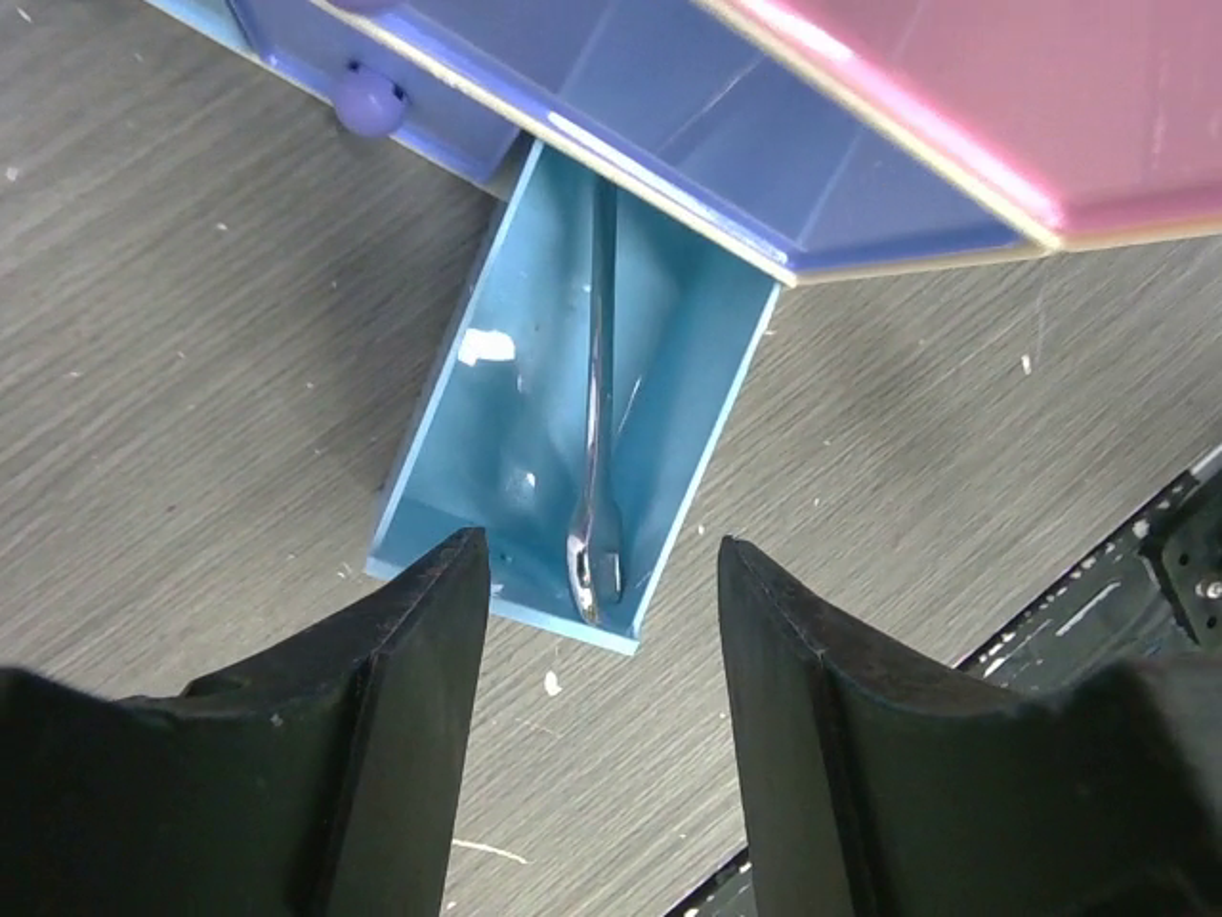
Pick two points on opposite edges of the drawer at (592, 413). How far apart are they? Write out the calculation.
Real span ≈ 7.4 cm
Endpoints: (442, 352), (707, 460)
Span in pixels = √((707 − 442)² + (460 − 352)²) = 286 px
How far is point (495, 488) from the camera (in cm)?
25.8
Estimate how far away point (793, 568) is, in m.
0.298
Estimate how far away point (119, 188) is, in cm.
21.5
